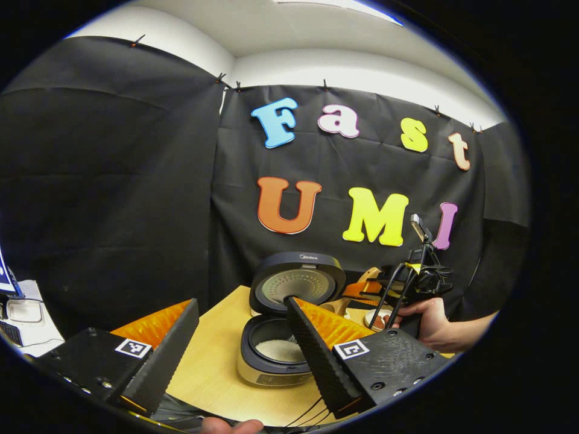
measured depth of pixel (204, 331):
47.0 centimeters
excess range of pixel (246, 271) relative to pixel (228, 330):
47.2 centimeters
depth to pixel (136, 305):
56.6 centimeters
